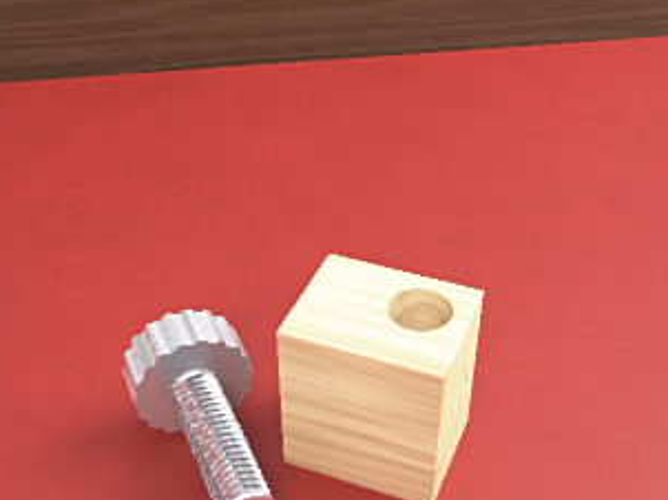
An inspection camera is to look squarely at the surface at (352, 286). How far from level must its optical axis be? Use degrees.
about 90°
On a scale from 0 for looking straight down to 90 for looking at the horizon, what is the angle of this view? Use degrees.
about 53°
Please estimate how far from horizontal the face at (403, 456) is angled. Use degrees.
about 90°
